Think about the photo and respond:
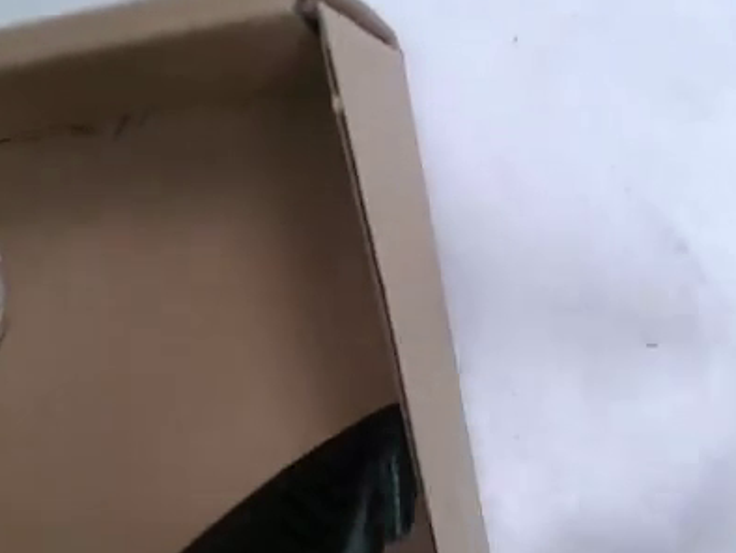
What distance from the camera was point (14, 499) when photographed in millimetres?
173

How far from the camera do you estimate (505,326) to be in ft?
0.489

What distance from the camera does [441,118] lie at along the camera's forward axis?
0.148m

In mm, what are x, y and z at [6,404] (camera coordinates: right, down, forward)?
(-69, 25, 171)

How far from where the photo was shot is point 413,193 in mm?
137

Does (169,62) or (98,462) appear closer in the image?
(169,62)

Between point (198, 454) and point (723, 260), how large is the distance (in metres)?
0.103

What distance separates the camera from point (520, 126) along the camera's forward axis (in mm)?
145

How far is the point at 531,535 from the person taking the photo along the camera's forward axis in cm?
15.2

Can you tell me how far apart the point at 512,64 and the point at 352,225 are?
0.129 ft

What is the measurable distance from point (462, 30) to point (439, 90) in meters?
0.010

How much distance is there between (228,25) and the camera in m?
0.103

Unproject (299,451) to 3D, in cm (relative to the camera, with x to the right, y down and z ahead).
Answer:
(-1.3, 3.3, 16.0)

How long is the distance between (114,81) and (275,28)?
0.098 ft

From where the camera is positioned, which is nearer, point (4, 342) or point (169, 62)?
point (169, 62)

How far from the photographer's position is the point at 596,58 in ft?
0.461

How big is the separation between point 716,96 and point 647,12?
0.018 metres

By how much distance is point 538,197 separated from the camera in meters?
0.145

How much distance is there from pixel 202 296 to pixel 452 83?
59 millimetres

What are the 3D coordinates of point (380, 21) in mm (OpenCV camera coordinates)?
(2, -40, 139)
